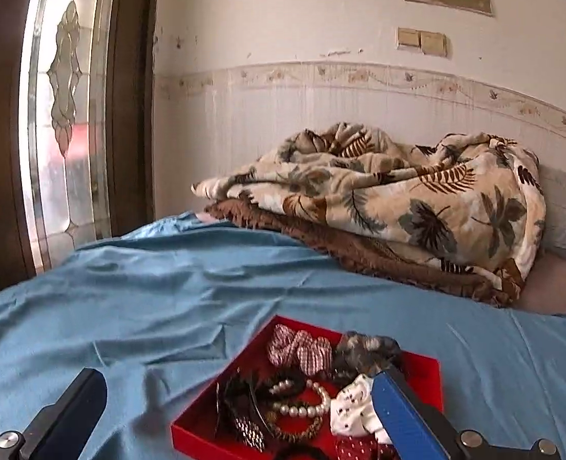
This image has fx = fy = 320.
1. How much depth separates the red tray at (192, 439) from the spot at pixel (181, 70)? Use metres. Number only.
0.992
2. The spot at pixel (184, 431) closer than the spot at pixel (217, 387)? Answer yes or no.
Yes
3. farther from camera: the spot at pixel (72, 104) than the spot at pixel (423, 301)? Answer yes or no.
Yes
